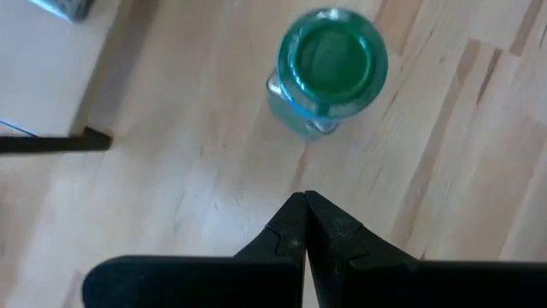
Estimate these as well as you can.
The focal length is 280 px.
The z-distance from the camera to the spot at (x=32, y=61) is 168 mm.
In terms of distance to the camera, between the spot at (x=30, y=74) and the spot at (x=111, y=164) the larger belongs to the spot at (x=111, y=164).
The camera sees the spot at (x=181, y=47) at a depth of 214 mm.
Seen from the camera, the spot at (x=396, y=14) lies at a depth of 214 mm.
